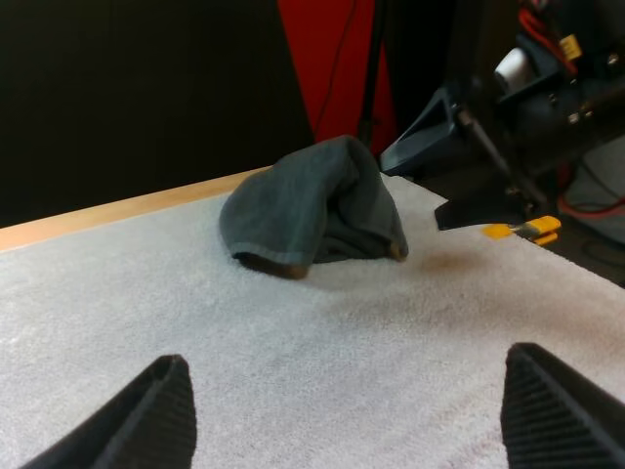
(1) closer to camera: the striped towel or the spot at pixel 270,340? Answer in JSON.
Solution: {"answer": null}
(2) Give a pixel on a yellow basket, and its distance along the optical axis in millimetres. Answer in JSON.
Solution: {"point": null, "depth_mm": null}
